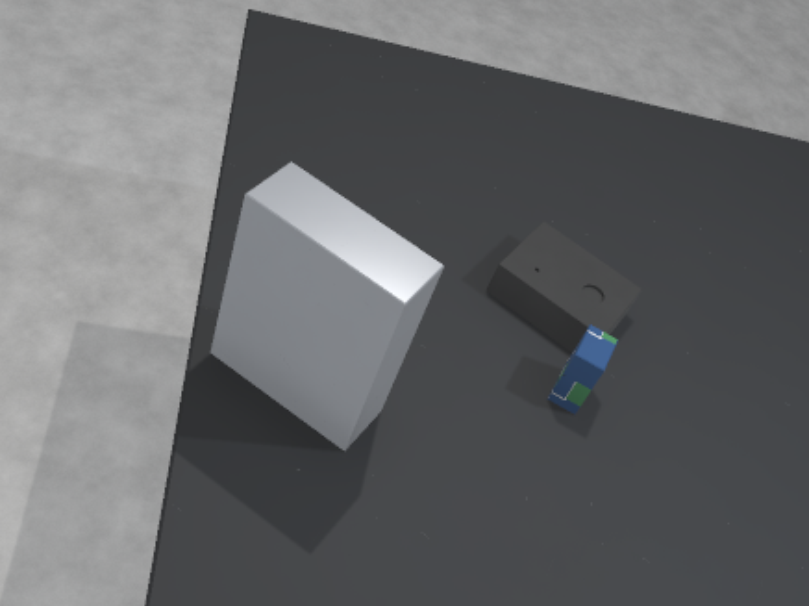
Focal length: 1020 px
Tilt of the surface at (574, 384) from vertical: 0 degrees
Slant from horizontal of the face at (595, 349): 0 degrees
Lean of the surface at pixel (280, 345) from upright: 0 degrees
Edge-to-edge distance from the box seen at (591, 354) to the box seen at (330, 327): 131 mm
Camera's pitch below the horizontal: 46 degrees
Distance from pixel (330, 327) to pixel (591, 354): 206 mm
